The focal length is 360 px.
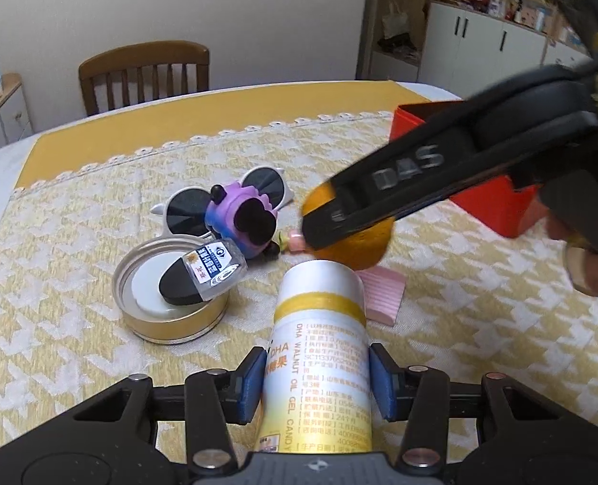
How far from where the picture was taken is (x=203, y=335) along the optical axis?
214 millimetres

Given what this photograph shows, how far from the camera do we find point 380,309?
23.2 centimetres

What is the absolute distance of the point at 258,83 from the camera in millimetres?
1278

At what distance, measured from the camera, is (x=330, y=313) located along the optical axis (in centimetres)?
13.6

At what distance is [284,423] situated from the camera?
0.330 feet

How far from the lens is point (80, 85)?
924 millimetres

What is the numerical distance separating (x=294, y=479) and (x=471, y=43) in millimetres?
2675

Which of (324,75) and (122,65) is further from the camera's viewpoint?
(324,75)

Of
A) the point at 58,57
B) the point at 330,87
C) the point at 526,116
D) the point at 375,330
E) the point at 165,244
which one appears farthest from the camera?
the point at 58,57

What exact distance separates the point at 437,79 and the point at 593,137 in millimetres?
2790

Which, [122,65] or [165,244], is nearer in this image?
[165,244]

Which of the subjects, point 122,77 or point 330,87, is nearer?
point 330,87

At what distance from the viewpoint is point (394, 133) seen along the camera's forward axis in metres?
0.38

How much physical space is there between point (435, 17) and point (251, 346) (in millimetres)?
2828

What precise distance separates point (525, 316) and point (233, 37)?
49.29 inches

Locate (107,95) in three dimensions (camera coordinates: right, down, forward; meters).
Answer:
(-0.644, -0.503, 1.006)

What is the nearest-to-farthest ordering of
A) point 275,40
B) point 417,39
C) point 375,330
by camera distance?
point 375,330 → point 275,40 → point 417,39

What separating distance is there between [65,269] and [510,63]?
246.4 cm

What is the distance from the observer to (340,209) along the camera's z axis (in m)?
0.12

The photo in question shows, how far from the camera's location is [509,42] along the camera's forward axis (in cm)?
171.9

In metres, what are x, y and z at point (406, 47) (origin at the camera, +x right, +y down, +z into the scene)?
(0.912, -1.731, 2.708)

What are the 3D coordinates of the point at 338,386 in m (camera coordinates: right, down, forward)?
(0.013, 0.047, 0.110)

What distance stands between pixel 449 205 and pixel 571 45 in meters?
2.08
